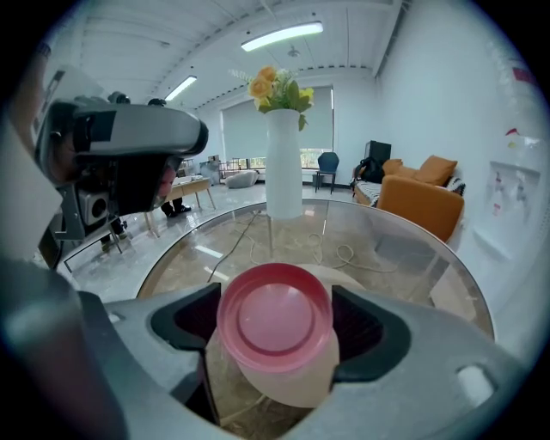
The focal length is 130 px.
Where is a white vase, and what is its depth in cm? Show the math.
Pixel: (284, 164)
Edge pixels: (265, 164), (300, 163)
Size in the image = sqrt((300 - 265)^2 + (164 - 163)^2) = 35 px
Physical size ≈ 7.5 cm
Depth = focal length * physical size / size in the image = 130 * 7.5 / 35 = 27.9 cm
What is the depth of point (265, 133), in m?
3.36
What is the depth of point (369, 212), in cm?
37.1
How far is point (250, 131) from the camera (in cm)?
346.3
